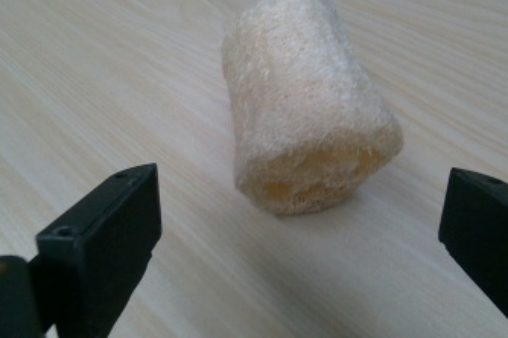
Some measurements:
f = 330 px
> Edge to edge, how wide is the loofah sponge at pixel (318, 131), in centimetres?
~5.2 centimetres.
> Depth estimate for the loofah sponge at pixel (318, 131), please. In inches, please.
~4.1 inches.
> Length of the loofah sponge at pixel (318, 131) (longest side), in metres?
~0.088 metres.
